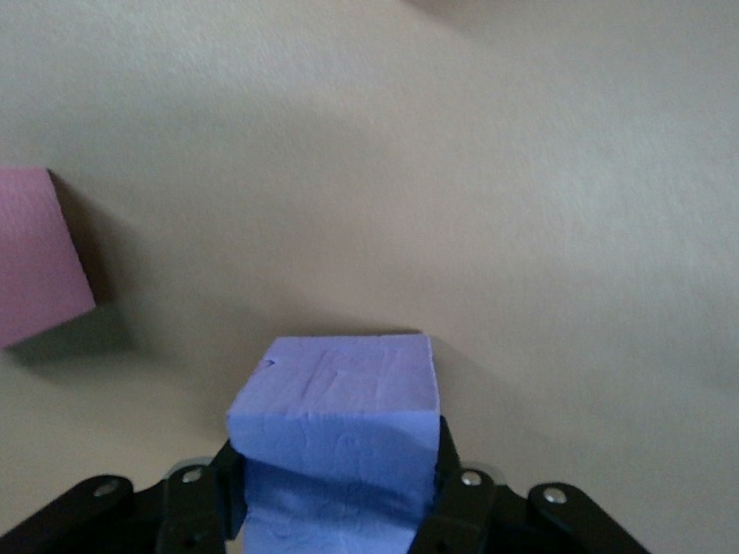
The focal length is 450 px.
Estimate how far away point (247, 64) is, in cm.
15.7
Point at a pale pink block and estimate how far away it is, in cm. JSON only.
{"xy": [44, 289], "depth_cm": 16.3}
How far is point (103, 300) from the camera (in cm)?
18.5
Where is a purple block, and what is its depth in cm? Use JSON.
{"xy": [335, 416], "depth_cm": 12.3}
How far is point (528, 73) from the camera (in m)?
0.150
